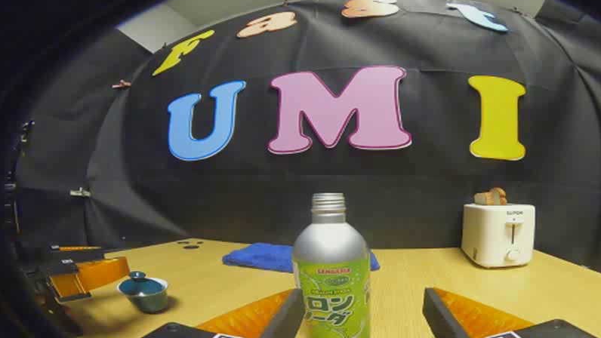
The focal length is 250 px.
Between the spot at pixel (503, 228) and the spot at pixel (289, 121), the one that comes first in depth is the spot at pixel (503, 228).
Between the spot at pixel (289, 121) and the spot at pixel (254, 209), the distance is 29.7 cm.
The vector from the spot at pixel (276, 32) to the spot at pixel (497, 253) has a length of 91.0 cm.
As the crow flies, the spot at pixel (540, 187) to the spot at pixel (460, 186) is 26.5 cm.
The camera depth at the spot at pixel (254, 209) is 69.1 cm.
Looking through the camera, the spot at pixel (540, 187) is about 41.4 cm away.
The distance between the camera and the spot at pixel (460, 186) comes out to 50.6 cm.
